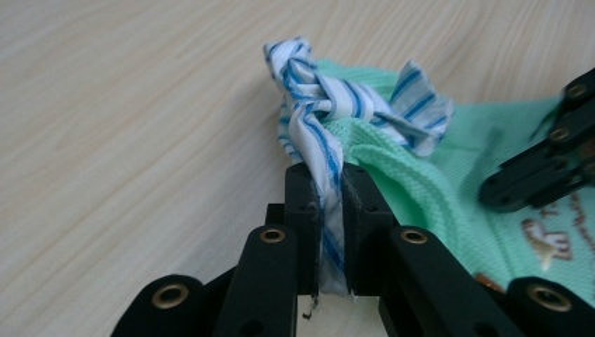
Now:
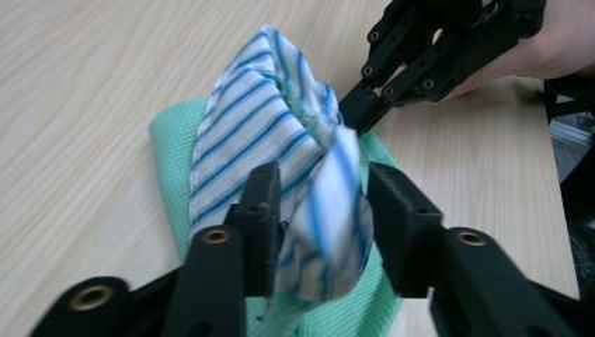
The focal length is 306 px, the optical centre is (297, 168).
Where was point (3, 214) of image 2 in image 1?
[226, 165]
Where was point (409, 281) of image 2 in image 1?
on the gripper
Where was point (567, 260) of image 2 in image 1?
out of view
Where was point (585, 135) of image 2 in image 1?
out of view
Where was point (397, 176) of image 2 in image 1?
on the gripper
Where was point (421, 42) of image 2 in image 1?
out of view
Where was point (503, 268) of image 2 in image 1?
on the gripper
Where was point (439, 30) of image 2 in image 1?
out of view
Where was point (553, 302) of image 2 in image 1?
on the gripper
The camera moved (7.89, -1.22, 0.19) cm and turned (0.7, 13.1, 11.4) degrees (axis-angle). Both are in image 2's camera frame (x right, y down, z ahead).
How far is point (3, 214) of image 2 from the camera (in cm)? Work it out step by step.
Match in image 1: (226, 165)
Lens distortion: small
Without the rotation = (226, 165) rotated by (-0.7, -13.1, -11.4) degrees = (148, 191)
Disparity in x = 148 - 3 = 145 px
Pixels from centre = 148 - 297 = -149 px
Depth = (focal length * move right - pixels from centre * move ahead) / disparity = (306 * 7.89 - (-149) * 0.19) / 145 = (2414.34 - (-28.31)) / 145 = 2442.65 / 145 = 16.8 cm
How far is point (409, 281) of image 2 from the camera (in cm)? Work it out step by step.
Match in image 1: it moves with the camera, so can't triangulate
Depth by eye: about 7.7 cm
